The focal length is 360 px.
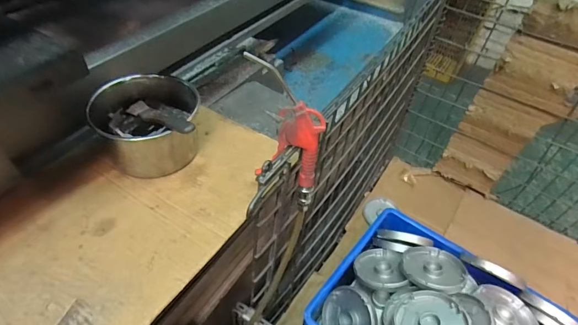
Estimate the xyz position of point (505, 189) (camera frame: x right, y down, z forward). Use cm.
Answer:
(79.8, 9.9, 131.0)

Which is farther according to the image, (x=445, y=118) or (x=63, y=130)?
(x=445, y=118)

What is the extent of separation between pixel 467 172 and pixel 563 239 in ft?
1.254

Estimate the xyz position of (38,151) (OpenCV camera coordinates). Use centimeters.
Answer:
(-35.6, -1.6, 50.5)

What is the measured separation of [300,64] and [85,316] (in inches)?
32.08

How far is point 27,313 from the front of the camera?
1.245 ft

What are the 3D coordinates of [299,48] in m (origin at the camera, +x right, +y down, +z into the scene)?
(0.031, -0.344, 1.075)

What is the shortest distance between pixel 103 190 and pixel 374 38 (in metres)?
0.928

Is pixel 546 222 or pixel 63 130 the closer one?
pixel 63 130

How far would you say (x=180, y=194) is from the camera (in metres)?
0.505

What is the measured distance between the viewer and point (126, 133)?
515mm

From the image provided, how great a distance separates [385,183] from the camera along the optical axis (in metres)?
1.406

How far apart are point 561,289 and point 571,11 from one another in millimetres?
876

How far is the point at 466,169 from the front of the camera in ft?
4.384

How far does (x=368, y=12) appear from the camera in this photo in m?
1.256

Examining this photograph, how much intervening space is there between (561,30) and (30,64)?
1.147 metres

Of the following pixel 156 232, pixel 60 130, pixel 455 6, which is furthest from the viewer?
pixel 455 6

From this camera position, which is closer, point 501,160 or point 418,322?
point 418,322

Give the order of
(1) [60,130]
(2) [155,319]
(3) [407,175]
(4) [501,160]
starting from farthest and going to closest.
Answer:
(3) [407,175]
(4) [501,160]
(1) [60,130]
(2) [155,319]

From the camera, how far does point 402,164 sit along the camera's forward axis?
57.67 inches

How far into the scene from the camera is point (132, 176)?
524mm

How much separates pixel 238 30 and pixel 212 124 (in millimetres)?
321

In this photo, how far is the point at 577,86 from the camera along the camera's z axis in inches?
38.48
